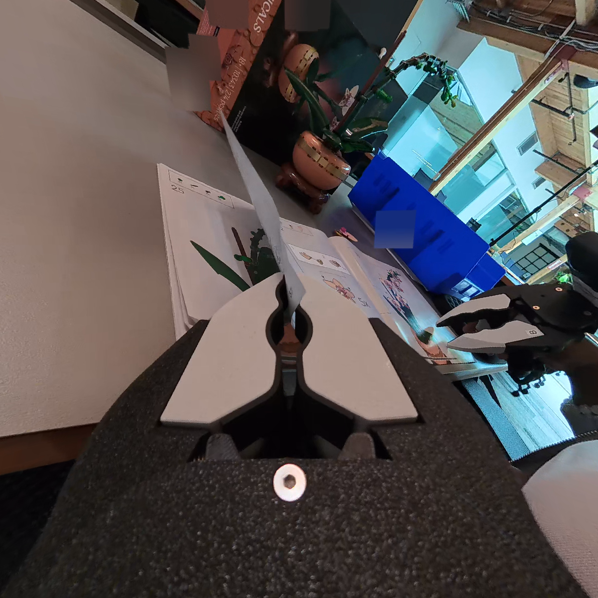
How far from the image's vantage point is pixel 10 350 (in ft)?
0.264

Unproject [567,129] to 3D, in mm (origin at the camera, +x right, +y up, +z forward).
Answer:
(4732, 2996, 4916)

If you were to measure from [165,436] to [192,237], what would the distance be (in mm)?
138

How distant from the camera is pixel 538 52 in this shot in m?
3.666

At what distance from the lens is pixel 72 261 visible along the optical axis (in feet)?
0.365

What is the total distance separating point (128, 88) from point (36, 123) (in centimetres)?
16.3

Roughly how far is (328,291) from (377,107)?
444 mm

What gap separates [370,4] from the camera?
42.9 centimetres

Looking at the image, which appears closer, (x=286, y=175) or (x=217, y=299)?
(x=217, y=299)

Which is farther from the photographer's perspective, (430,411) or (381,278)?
(381,278)

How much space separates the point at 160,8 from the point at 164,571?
2.020 metres

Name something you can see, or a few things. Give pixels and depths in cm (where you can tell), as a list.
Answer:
- open instruction booklet [204,223]: 19.2 cm
- blue bin [421,237]

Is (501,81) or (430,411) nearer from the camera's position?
(430,411)

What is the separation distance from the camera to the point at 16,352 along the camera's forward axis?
0.081 metres

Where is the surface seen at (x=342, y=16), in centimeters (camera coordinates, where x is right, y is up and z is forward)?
(5.1, 33.6, 31.9)

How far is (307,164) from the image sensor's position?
1.092 feet

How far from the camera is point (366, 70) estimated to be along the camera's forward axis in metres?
0.373

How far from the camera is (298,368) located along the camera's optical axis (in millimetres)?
77
